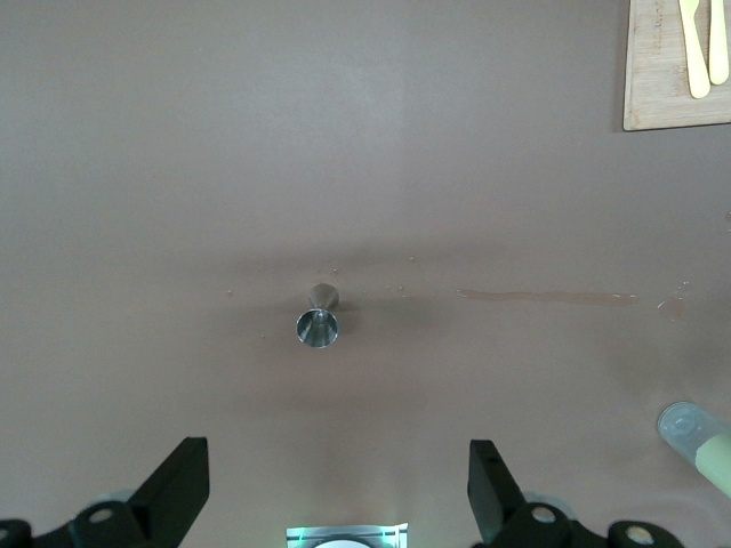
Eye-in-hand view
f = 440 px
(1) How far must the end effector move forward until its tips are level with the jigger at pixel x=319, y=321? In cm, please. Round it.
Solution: 35 cm
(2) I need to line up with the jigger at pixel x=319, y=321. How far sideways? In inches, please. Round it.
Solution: left by 2 in
